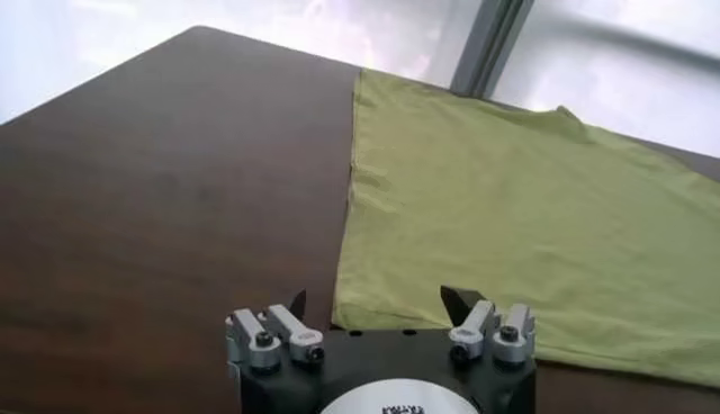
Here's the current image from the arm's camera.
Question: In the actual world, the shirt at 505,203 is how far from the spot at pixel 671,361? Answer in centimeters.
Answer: 20.7 centimeters

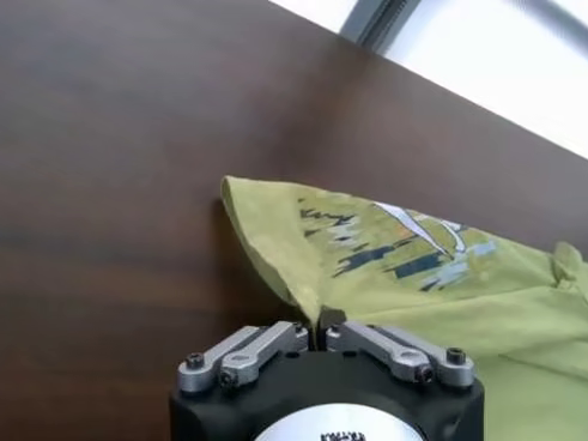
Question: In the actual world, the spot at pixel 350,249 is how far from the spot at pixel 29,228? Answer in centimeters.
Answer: 24.5 centimeters

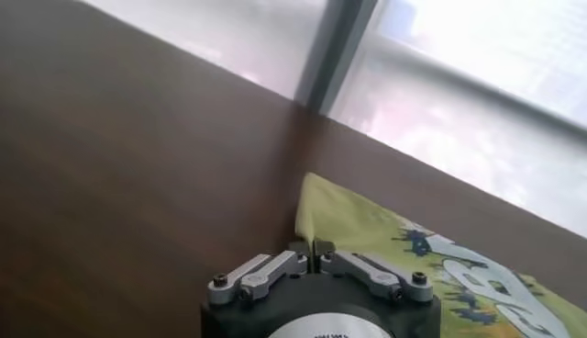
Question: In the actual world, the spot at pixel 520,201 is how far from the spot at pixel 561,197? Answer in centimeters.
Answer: 7.5 centimeters

